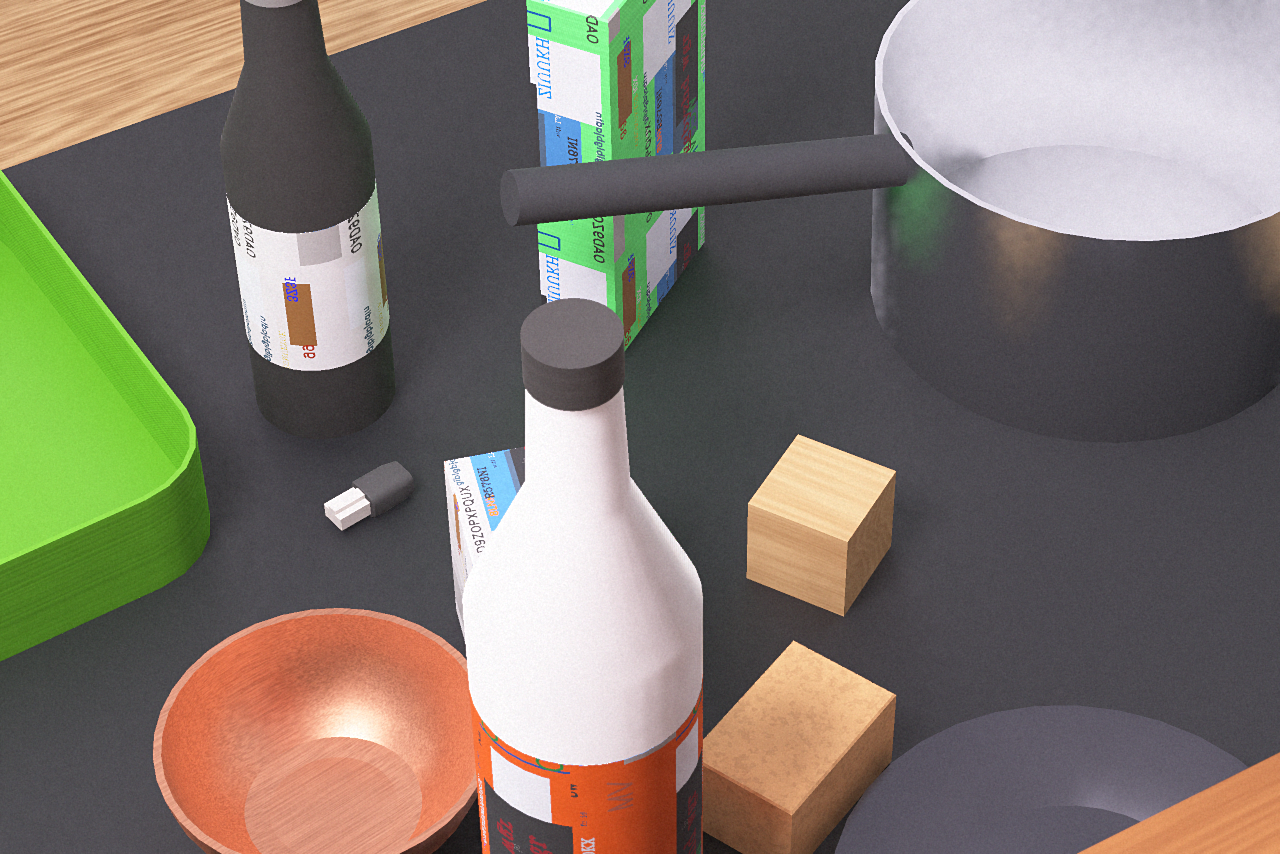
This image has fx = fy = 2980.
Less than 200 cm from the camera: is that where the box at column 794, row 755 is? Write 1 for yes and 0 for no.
1

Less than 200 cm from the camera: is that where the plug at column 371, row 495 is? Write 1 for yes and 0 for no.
1

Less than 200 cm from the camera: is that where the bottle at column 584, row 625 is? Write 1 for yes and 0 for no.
1

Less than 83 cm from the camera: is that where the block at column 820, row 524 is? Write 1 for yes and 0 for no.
0

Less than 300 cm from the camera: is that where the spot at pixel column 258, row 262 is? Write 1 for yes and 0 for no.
1

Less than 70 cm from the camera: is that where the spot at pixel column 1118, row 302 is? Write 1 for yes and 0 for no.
0

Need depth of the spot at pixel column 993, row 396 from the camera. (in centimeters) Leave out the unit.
124.9

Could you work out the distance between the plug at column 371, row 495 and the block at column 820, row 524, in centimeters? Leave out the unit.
18.9

